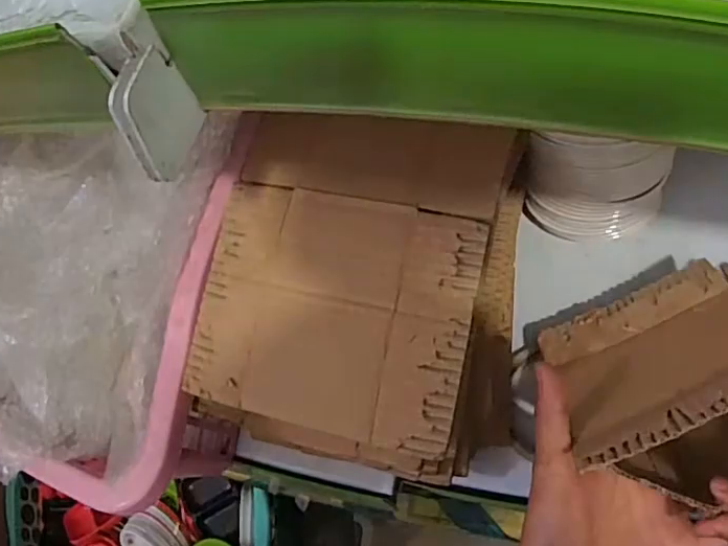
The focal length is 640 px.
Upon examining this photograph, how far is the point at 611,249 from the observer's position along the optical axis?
459 mm

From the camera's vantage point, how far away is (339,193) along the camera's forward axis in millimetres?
363

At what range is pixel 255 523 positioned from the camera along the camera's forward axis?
0.730 m

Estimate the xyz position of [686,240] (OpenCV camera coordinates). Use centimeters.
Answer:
(23.5, -2.5, 42.9)

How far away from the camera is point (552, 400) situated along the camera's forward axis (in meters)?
0.297

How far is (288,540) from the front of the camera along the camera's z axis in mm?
839

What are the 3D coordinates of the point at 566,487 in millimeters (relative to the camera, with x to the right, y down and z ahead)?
(93, 105, 288)

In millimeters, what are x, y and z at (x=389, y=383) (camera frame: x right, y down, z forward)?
(12, 56, 331)

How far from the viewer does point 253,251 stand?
0.370 m

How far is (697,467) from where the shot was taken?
1.012 ft

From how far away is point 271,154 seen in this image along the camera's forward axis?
15.19 inches

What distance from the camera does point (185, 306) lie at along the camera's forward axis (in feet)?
1.234
